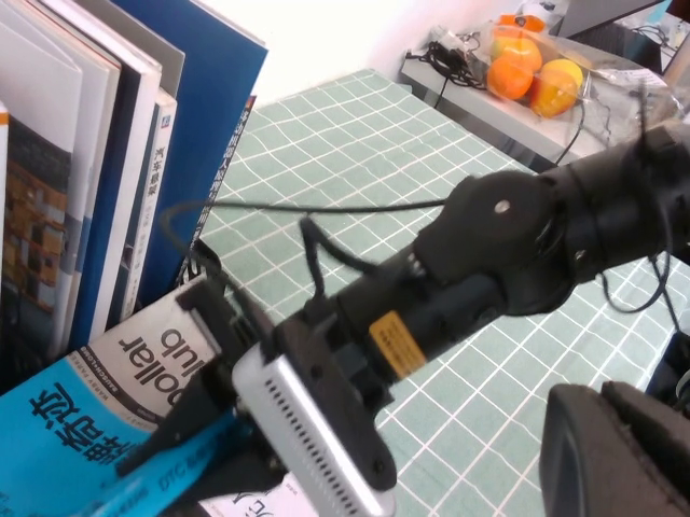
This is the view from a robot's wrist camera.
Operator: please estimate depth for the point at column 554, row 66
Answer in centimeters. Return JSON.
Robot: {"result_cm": 121.1}
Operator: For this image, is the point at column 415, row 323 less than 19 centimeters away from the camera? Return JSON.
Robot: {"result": false}
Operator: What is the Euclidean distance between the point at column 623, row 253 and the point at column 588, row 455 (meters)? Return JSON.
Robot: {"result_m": 0.272}
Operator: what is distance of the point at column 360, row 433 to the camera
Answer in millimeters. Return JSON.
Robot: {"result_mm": 297}
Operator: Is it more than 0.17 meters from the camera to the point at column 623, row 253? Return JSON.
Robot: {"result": true}
